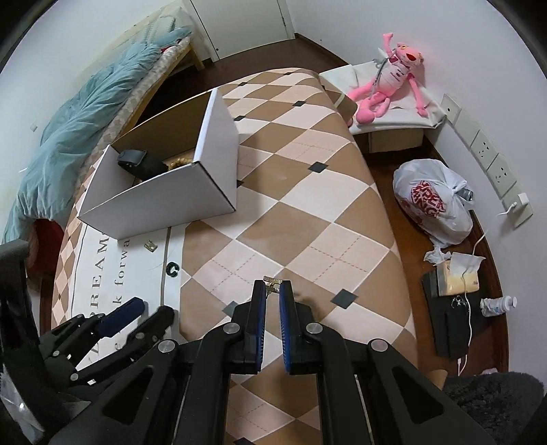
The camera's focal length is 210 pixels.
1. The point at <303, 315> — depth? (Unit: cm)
8.6 cm.
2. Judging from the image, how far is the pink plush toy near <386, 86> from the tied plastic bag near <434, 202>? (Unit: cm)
My estimate is 44.6 cm.
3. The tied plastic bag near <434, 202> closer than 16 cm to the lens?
No.
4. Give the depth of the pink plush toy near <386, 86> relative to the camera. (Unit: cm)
Approximately 51.4 cm.
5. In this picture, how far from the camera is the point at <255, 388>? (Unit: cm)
Approximately 12.5 cm.
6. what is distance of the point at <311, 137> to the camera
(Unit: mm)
It's roughly 208 mm from the lens.
